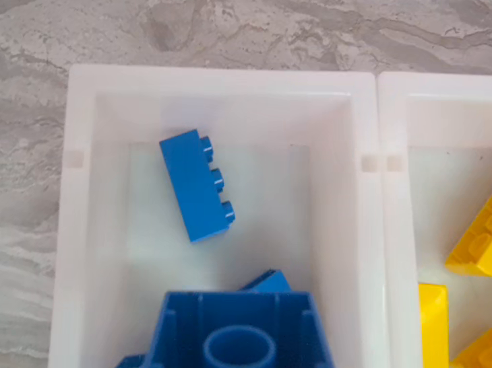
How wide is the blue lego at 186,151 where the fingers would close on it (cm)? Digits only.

2.4

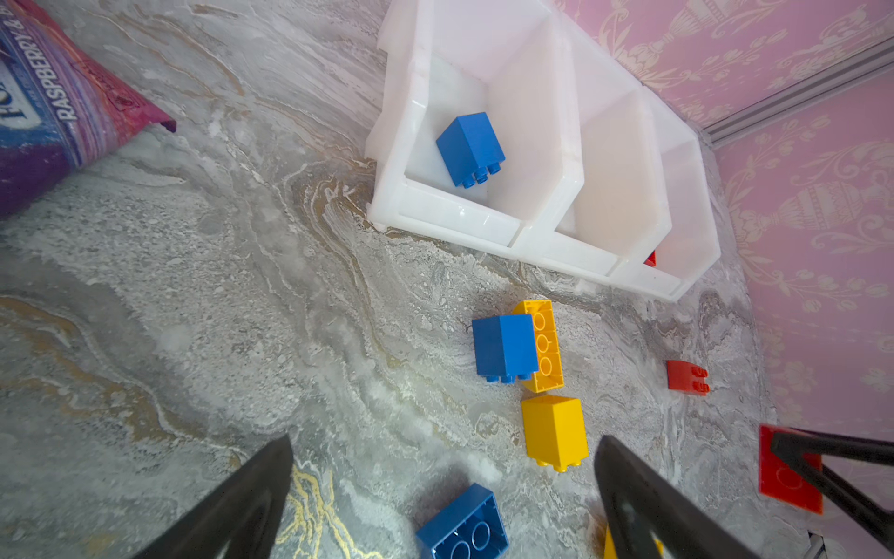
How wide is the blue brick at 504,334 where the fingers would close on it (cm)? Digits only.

4.3

